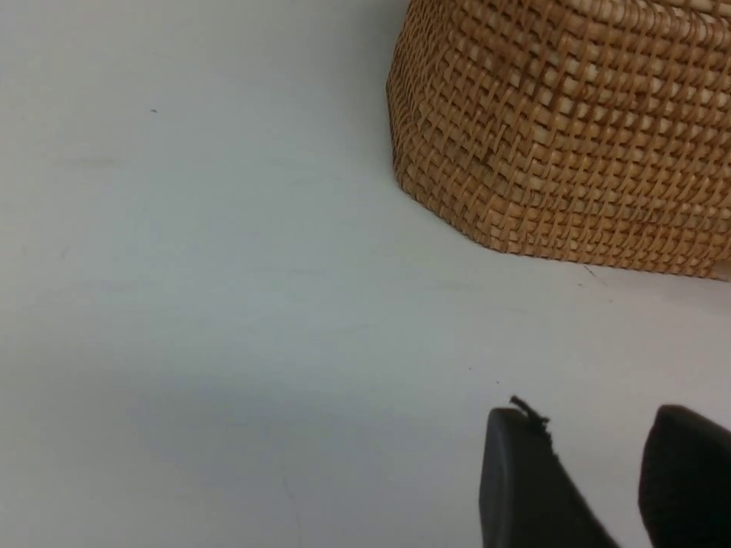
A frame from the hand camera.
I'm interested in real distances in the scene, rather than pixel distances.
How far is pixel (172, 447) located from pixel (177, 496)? Approximately 1.7 centimetres.
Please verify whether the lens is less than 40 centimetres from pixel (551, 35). Yes.
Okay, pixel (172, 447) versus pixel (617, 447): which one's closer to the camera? Pixel (172, 447).
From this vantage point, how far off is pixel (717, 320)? Approximately 33.3 centimetres.
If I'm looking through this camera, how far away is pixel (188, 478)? Approximately 20.9 centimetres.
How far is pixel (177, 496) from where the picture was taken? Approximately 20.4 centimetres.
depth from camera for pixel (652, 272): Approximately 34.6 centimetres.
